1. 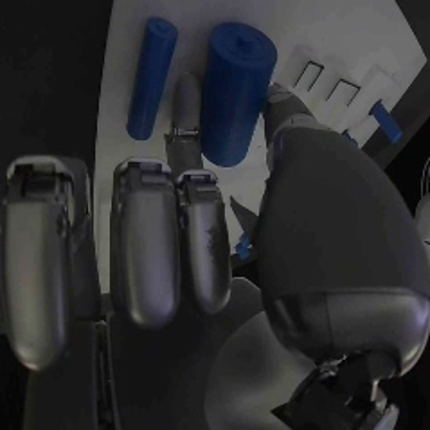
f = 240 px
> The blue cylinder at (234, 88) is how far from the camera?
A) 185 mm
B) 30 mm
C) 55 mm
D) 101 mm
D
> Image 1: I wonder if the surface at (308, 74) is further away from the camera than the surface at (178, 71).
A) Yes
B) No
A
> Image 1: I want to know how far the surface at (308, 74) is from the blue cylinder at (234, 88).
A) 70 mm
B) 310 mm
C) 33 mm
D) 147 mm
A
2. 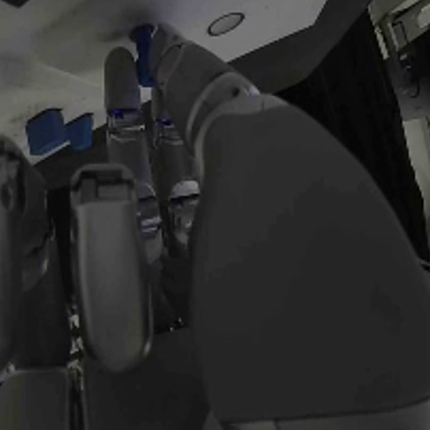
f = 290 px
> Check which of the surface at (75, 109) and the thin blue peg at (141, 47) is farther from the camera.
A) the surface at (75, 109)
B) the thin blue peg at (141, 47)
A
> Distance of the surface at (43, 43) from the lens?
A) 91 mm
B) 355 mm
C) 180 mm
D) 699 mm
A
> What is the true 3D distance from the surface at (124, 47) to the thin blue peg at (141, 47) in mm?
13 mm
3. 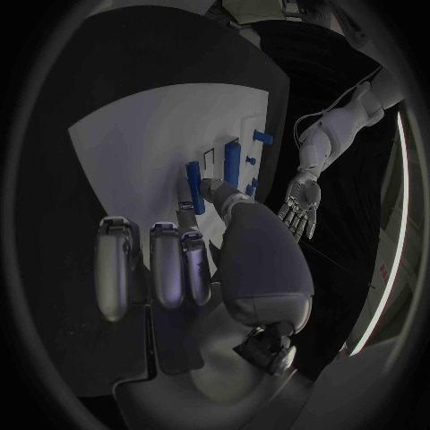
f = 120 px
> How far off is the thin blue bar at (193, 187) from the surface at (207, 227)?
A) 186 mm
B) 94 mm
B
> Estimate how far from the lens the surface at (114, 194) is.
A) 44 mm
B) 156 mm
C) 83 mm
C
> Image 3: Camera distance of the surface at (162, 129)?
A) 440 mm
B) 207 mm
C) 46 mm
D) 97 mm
D
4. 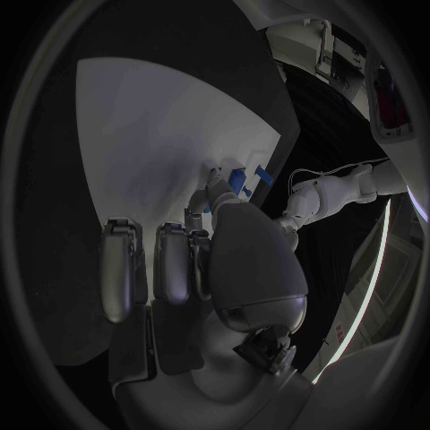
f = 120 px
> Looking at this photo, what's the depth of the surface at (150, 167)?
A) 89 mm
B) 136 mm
A
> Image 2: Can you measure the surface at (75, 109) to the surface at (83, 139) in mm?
22 mm
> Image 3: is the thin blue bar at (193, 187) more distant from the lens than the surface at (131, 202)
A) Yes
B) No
A
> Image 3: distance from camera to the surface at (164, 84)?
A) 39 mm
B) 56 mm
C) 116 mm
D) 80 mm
D
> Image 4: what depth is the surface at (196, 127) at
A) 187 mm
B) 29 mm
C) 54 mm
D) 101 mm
D
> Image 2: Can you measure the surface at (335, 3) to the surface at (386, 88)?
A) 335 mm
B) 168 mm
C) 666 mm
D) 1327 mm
D
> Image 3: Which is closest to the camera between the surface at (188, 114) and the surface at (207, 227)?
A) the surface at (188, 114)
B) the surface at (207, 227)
A
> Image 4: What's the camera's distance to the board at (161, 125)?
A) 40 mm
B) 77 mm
B
